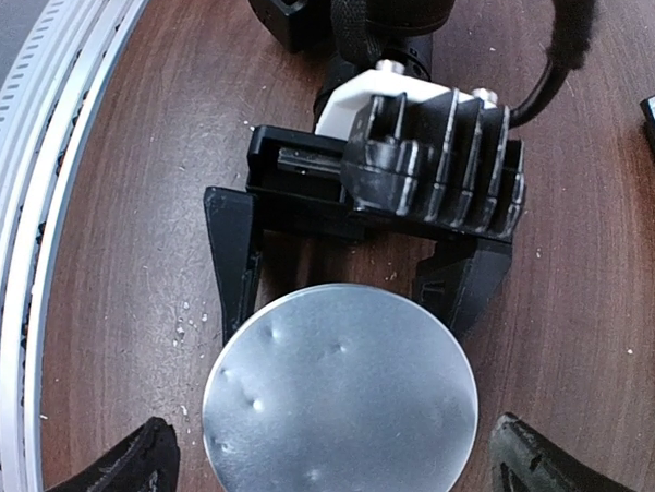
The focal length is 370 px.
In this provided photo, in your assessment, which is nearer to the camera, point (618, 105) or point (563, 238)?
point (563, 238)

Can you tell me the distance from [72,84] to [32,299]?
0.550 ft

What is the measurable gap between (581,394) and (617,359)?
0.135 ft

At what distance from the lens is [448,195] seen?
0.208 ft

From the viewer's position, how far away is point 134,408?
18.8 cm

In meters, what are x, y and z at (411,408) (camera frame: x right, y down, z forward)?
(0.024, 0.047, 0.099)

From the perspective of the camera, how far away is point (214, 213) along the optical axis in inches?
5.05

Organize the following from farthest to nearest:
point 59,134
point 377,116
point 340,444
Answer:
point 59,134, point 340,444, point 377,116

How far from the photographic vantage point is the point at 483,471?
0.186 m

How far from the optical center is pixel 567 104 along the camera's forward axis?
23.4 centimetres

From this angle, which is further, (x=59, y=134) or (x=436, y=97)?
(x=59, y=134)

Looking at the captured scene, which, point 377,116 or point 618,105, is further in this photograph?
point 618,105

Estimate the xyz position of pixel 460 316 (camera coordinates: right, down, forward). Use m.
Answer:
(0.054, 0.029, 0.142)

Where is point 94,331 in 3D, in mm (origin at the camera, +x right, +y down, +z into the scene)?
(-146, 53, 196)

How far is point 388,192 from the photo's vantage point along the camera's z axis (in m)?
0.064

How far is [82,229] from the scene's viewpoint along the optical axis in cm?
20.7

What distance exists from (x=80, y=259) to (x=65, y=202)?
44 mm

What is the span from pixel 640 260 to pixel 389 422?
0.835 ft

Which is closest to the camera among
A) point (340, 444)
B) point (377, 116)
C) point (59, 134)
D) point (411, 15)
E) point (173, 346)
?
point (377, 116)

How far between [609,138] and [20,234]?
18.12 inches

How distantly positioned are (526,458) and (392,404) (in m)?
0.041

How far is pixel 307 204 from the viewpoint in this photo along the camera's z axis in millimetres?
158

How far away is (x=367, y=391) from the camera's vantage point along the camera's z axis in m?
0.099
